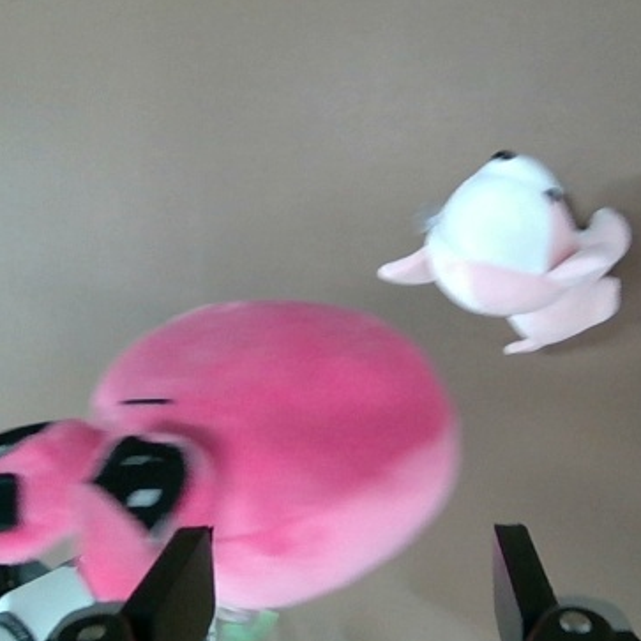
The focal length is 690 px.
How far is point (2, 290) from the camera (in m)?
1.234
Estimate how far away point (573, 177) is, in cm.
57.8
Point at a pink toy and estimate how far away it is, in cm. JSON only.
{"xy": [504, 251], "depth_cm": 44.9}
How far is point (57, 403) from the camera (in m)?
1.184
